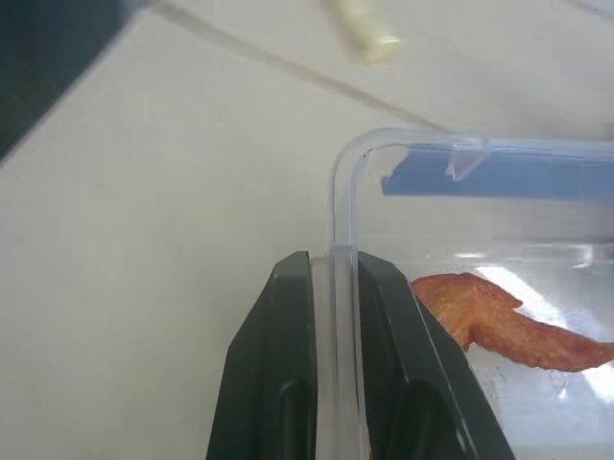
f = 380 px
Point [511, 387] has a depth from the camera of 126 millimeters.
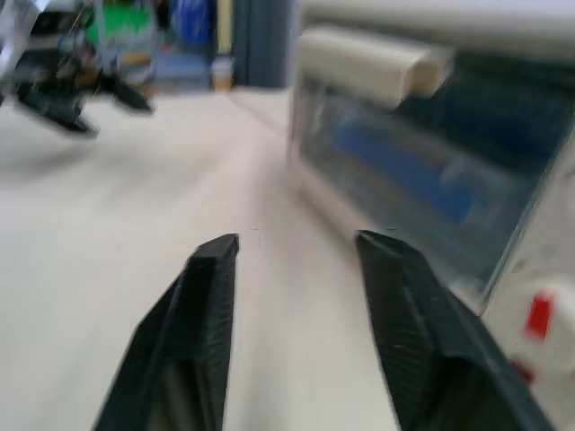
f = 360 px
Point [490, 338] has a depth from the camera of 60 millimeters.
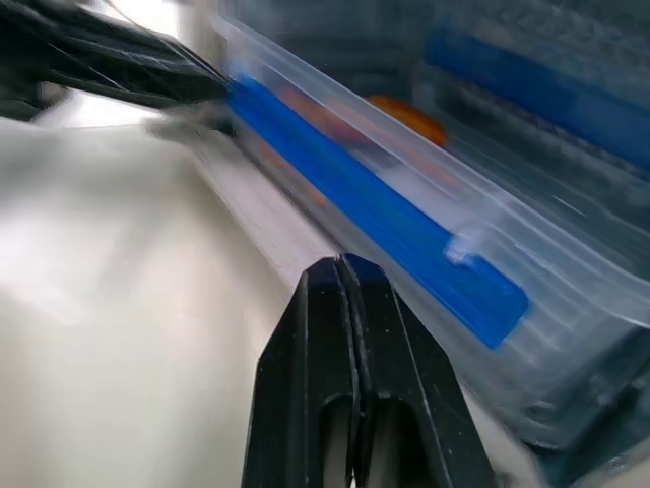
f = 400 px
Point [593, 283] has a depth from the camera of 90 millimeters.
